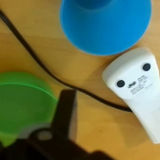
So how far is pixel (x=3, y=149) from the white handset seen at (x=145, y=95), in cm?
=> approx. 29.9cm
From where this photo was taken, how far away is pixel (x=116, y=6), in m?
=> approx. 0.353m
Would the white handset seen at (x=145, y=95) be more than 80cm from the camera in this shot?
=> no
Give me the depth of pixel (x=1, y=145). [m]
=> approx. 0.112m
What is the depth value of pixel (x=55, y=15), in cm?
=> approx. 36.4cm
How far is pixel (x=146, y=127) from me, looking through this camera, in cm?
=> approx. 41.9cm
